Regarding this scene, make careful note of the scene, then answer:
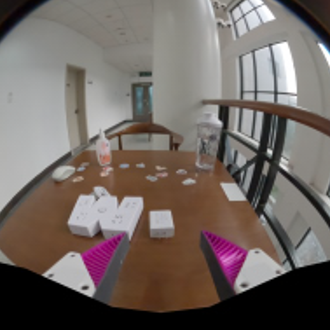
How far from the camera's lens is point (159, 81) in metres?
1.501

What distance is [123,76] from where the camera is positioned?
592.7 cm

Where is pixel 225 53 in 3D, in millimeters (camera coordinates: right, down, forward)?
(2713, -4983, 4906)

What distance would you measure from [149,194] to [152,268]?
0.722ft

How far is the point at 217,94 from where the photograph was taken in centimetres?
153.7

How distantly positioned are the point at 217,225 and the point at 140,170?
0.342 metres

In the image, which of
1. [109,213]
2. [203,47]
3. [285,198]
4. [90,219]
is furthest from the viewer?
[285,198]

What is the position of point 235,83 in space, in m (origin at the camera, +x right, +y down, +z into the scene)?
(3.037, -3.608, 5.419)

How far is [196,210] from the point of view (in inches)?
13.71

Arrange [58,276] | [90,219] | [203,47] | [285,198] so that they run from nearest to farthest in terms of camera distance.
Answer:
[58,276], [90,219], [203,47], [285,198]

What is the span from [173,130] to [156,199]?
1.312 metres

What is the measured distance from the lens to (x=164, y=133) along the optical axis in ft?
4.114

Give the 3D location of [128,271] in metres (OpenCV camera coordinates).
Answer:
(-0.058, 0.169, 0.195)

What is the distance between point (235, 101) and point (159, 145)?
1.235 metres

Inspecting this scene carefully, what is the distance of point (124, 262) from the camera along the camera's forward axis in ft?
0.692

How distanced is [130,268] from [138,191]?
0.781 feet

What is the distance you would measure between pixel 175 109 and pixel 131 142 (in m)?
2.650

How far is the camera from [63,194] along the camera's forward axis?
1.254ft

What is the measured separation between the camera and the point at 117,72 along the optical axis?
17.079 ft

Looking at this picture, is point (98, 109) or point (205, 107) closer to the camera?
point (205, 107)

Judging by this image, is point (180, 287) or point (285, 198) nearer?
point (180, 287)

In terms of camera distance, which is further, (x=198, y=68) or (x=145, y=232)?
(x=198, y=68)

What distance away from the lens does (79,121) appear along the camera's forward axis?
329.4 centimetres
